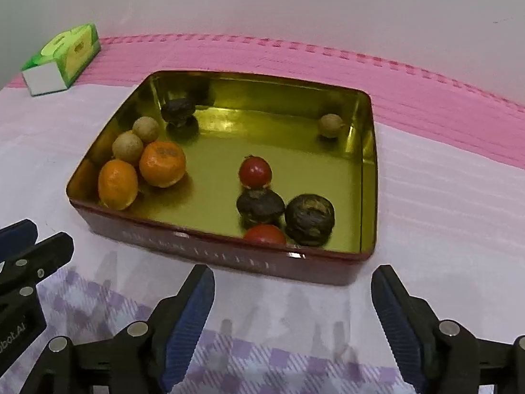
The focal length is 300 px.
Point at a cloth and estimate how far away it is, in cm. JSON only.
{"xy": [494, 226], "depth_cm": 24.6}
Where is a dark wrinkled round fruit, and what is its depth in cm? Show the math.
Position in the image: (308, 212)
Edge pixels: (285, 220), (334, 220)
Apparent size = 334 - 285 = 49 px
Actual size: about 3.6 cm
Distance from the camera = focal length * actual size / apparent size = 300 * 3.6 / 49 = 22.0 cm
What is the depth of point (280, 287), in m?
0.206
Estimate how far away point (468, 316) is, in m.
0.193
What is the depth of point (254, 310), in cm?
19.4
